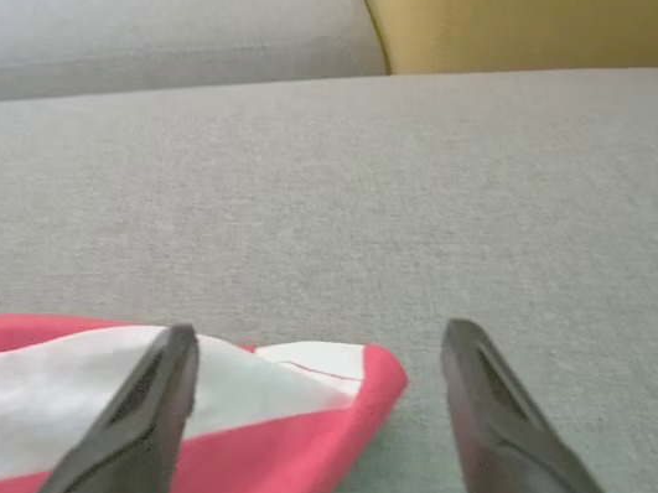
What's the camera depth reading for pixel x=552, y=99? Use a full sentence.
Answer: Along the camera's viewing axis, pixel x=552, y=99 is 385 mm out.
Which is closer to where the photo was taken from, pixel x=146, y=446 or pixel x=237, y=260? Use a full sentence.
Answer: Weighing pixel x=146, y=446 against pixel x=237, y=260 for camera distance, the nearer is pixel x=146, y=446.
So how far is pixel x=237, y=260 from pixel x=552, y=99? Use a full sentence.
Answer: Between pixel x=237, y=260 and pixel x=552, y=99, the distance is 237 mm.
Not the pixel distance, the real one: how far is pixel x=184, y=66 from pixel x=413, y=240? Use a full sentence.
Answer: The actual distance between pixel x=184, y=66 and pixel x=413, y=240 is close to 392 mm.
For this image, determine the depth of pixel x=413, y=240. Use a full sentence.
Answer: Pixel x=413, y=240 is at a depth of 267 mm.
